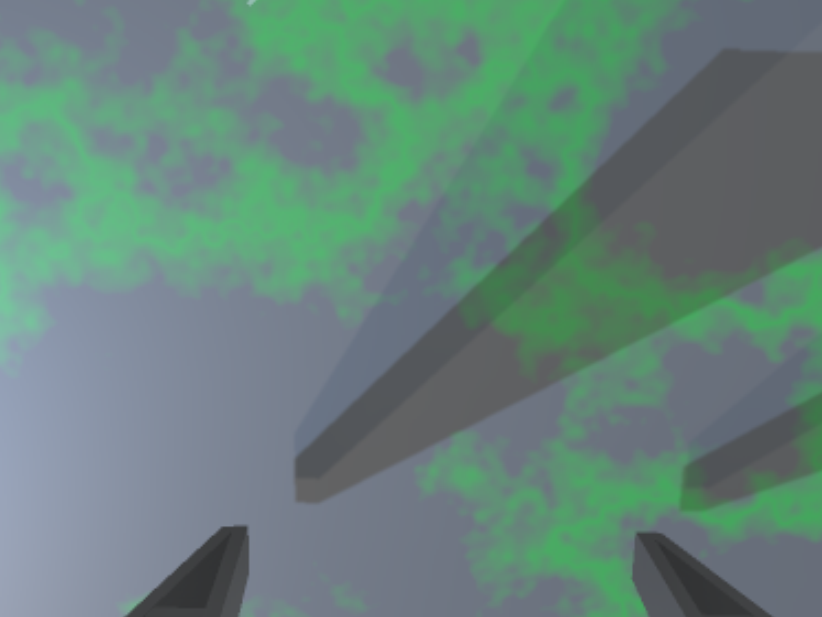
Before approaching the spot at pixel <556, 201>, the arm must first move 1 inch to the right and 2 inches up.
The distance from the camera to the spot at pixel <186, 424> is 6 inches.
With the gripper as reference, the spot at pixel <186, 424> sits to the left.
